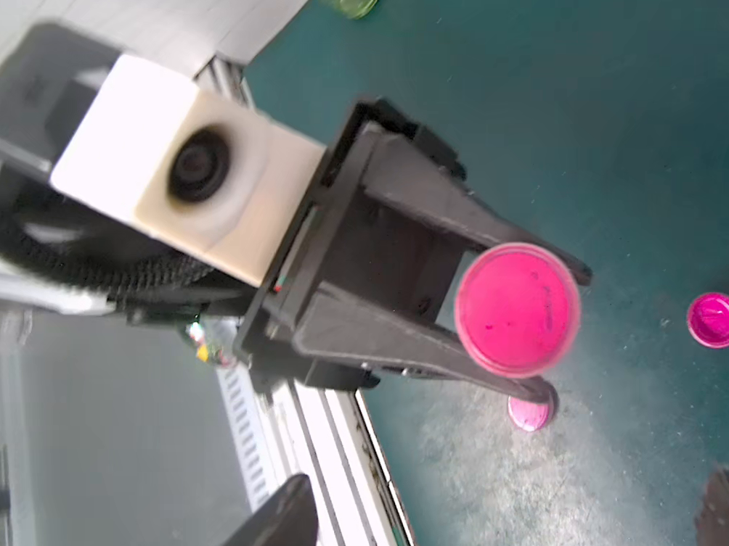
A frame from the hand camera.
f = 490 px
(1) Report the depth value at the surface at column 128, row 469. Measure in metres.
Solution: 0.653m
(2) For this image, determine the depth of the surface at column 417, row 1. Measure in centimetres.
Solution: 49.8cm
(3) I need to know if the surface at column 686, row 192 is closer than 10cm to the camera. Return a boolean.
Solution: false
